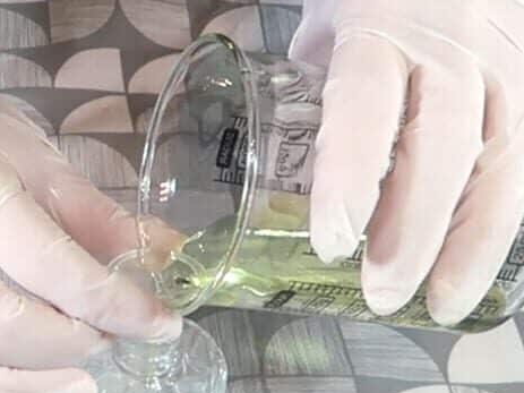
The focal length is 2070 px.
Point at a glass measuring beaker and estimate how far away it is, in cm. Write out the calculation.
Position in the image: (267, 201)
Opposite edges: (149, 135), (504, 319)
Apparent size = sqrt((504 - 149)**2 + (319 - 135)**2) = 400 px
Actual size ~ 11.8 cm
Distance = focal length * actual size / apparent size = 2070 * 11.8 / 400 = 61.1 cm
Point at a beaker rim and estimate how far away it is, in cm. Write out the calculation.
Position in the image: (251, 150)
Opposite edges: (198, 307), (209, 34)
Apparent size = sqrt((209 - 198)**2 + (307 - 34)**2) = 273 px
Actual size ~ 7.8 cm
Distance = focal length * actual size / apparent size = 2070 * 7.8 / 273 = 59.1 cm
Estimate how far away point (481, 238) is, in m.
0.613
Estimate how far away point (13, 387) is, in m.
0.643
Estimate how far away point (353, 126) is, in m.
0.609
